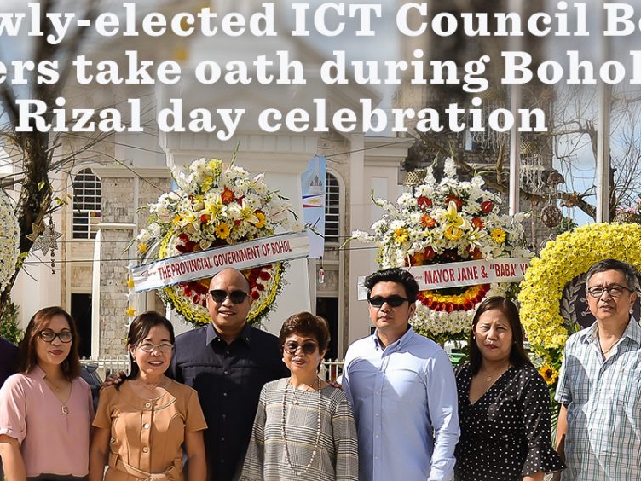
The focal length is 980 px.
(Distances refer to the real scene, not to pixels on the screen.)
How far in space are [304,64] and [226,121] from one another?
3.66 ft

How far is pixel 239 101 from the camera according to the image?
27.1 feet

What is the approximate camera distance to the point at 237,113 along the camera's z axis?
8.08 m

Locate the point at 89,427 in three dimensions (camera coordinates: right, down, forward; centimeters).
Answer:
(-99, 80, 414)

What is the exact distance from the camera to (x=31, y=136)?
1258cm

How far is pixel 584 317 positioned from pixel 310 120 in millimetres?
3273

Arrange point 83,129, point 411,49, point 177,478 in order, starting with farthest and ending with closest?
1. point 411,49
2. point 83,129
3. point 177,478

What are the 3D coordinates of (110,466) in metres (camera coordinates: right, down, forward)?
(-0.89, 0.96, 4.10)

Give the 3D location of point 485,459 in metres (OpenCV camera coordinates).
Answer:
(0.71, 0.94, 4.24)

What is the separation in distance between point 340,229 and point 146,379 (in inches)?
691

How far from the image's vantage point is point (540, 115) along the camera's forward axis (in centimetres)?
1288

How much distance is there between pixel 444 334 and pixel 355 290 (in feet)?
44.5

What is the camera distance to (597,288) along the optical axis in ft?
14.5

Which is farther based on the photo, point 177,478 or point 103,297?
point 103,297

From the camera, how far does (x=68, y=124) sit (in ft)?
43.5

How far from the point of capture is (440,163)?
63.9 feet

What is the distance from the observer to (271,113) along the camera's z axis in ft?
27.0

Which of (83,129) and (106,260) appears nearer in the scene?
(83,129)

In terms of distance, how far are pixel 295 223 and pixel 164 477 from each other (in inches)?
128

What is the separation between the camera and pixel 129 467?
406cm

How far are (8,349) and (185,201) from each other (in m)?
2.47

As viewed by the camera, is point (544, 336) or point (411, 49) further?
point (411, 49)

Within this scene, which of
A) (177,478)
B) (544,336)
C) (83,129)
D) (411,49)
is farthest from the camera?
(411,49)
